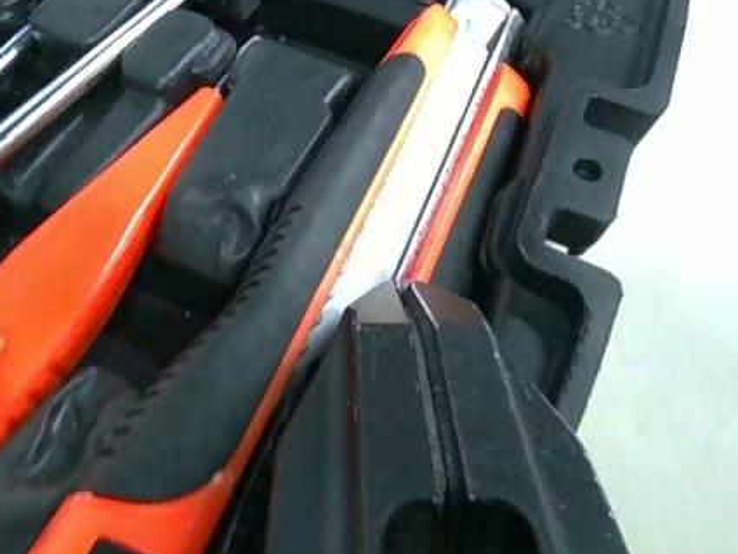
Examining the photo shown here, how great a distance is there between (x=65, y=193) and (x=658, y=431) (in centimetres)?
10.5

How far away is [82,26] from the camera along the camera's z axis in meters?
0.122

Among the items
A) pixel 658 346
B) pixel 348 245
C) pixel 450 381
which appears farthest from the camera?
pixel 658 346

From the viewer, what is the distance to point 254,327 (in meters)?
0.090

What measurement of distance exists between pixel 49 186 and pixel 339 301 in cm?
5.2

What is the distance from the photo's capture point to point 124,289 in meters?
0.103

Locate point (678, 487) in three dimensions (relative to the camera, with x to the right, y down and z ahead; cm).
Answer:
(4.9, 3.4, 11.1)

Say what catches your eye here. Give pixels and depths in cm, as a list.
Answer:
- orange-and-black utility knife (365,184): 10.8 cm

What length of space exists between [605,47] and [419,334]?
82 millimetres

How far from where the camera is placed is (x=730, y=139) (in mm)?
152

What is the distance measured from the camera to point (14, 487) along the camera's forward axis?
2.99 inches

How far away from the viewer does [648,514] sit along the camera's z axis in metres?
0.108

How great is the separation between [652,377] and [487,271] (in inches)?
1.50

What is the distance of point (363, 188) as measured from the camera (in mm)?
107

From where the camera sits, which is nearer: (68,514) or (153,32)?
(68,514)

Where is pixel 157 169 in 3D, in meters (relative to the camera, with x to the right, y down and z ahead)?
(-0.033, -0.017, 0.107)

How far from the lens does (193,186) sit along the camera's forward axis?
0.345 feet

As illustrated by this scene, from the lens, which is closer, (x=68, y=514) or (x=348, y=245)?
(x=68, y=514)
